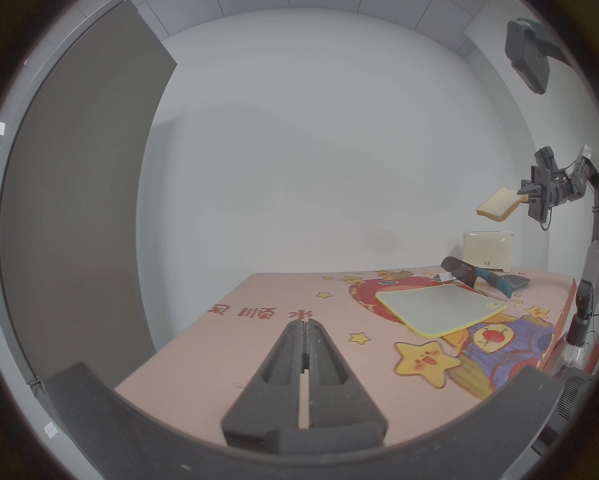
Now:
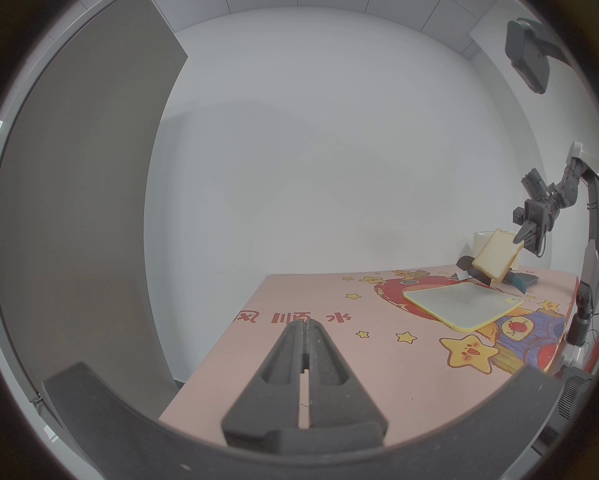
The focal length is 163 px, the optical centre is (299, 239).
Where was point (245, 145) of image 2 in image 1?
[232, 149]
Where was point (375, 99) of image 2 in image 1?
[362, 100]
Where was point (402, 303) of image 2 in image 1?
[371, 303]
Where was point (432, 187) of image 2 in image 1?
[420, 187]
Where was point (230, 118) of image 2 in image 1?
[218, 122]
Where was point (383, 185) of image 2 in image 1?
[367, 185]
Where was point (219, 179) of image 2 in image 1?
[207, 181]
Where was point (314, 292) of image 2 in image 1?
[288, 290]
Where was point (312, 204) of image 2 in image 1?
[295, 205]
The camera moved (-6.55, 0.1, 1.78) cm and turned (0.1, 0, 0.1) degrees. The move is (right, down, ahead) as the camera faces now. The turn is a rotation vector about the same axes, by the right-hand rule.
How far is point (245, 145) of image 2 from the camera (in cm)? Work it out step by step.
Match in image 1: (232, 149)
Lens distortion: too large to triangulate
Estimated depth: about 59.5 cm
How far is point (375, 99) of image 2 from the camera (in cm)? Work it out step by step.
Match in image 1: (362, 100)
Lens distortion: too large to triangulate
Estimated depth: about 58.9 cm
